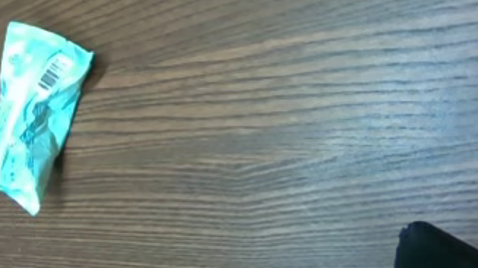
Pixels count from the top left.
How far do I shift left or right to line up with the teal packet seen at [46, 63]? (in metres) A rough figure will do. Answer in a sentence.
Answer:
The arm's lateral step to align the jaws with the teal packet seen at [46, 63] is 0.09 m to the left.
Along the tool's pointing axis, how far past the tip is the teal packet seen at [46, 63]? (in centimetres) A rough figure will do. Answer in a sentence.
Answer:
Looking down the gripper's axis, the fingertips are behind the teal packet seen at [46, 63] by 25 cm.
